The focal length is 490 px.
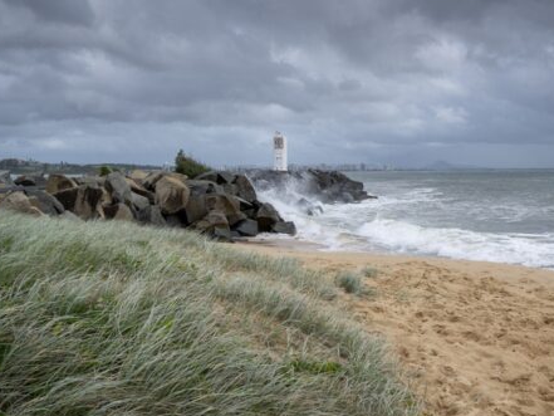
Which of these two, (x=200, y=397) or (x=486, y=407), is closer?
(x=200, y=397)

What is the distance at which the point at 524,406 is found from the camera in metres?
4.48

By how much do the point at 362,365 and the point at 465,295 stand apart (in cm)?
482

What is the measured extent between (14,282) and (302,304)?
9.03 ft

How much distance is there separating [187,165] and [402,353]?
2703cm

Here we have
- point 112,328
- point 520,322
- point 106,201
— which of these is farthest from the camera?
point 106,201

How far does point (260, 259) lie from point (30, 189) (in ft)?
37.3

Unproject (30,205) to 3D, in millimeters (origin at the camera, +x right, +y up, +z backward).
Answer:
(-5734, 64, -12198)

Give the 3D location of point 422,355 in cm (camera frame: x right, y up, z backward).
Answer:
(168, -169, -550)

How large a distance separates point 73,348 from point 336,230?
60.7 feet

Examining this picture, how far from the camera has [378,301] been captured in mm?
7749

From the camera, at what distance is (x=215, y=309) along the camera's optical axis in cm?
438

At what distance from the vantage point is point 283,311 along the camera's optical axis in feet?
17.0

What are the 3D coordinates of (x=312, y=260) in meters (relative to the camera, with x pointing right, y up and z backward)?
(0.85, -1.23, -11.39)

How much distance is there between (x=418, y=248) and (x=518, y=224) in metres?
7.80

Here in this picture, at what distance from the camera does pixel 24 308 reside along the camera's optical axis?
3.23 metres

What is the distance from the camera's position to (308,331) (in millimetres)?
4921

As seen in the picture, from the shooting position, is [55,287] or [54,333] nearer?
[54,333]

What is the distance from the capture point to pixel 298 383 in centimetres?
330

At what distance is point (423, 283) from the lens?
29.9 ft

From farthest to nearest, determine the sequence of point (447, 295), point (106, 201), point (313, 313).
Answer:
point (106, 201) → point (447, 295) → point (313, 313)

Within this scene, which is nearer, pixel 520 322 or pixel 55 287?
pixel 55 287

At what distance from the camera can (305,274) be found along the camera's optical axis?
7.98 metres
